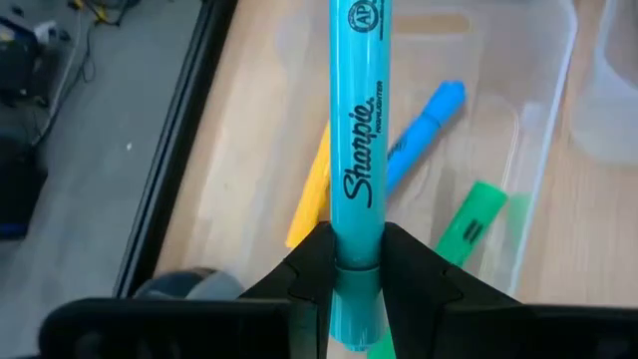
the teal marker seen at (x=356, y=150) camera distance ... 4 in
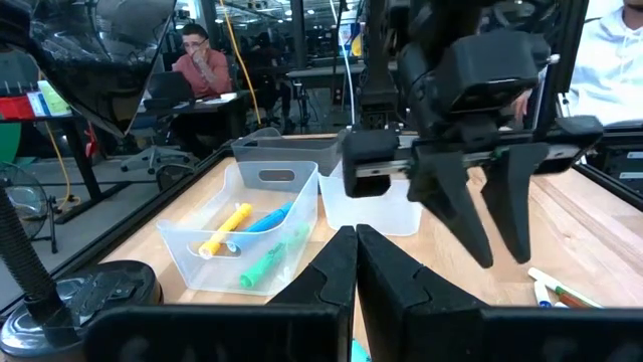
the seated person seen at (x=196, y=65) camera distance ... 86 in
